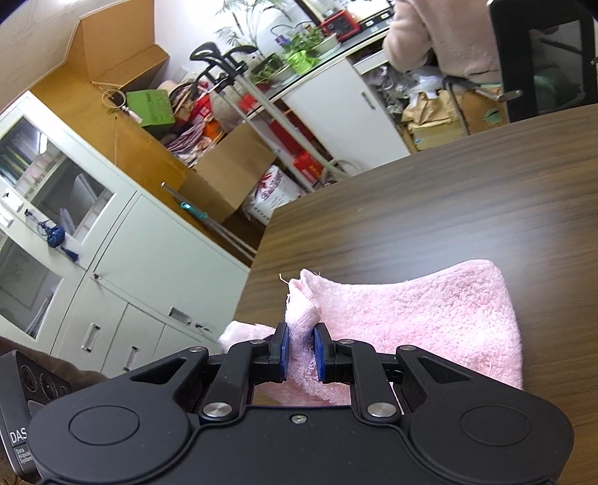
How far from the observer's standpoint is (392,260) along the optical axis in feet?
1.056

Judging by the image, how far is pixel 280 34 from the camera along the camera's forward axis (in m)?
1.295

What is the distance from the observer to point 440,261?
0.907 ft

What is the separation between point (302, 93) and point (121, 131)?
112.0 cm

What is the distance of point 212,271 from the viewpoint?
121.9cm

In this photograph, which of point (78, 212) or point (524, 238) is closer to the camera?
point (524, 238)

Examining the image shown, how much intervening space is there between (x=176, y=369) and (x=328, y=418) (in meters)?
0.051

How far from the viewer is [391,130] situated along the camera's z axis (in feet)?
4.205

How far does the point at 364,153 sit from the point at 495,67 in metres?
0.970

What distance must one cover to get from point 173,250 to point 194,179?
1.444ft

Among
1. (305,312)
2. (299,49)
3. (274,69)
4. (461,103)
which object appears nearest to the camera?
(305,312)

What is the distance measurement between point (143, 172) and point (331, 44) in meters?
1.278

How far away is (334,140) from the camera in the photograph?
4.683ft

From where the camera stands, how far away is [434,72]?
3.290 feet

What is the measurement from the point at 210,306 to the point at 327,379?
1178 mm

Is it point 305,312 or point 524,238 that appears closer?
point 305,312

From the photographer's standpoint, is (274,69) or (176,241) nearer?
(176,241)

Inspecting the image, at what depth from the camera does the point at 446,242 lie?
0.931ft

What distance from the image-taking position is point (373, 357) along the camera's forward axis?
0.280 feet

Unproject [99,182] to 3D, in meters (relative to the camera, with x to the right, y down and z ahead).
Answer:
(-0.810, -0.324, 0.873)

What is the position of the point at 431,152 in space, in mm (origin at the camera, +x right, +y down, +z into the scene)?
(200, -172, 378)

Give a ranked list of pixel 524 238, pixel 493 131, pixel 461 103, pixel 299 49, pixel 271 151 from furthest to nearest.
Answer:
pixel 271 151, pixel 299 49, pixel 461 103, pixel 493 131, pixel 524 238

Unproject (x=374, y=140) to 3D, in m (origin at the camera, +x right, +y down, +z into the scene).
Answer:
(0.383, -0.653, 1.356)
